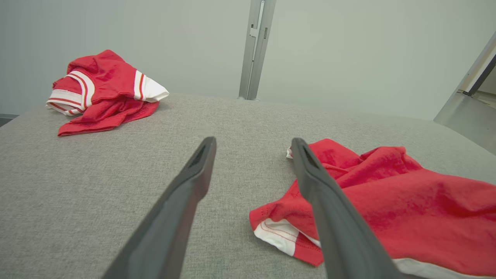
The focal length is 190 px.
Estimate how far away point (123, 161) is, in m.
0.228
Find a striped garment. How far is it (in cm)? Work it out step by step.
Pixel: (104, 89)
Edges: (53, 108), (145, 75)
Size in the image = √((145 − 53)² + (108 − 75)²) = 98 px
Actual size ≈ 15.3 cm
Distance = focal length × actual size ÷ size in the image = 190 × 15.3 ÷ 98 = 29.7 cm
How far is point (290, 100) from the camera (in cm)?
78.8
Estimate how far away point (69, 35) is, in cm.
57.9
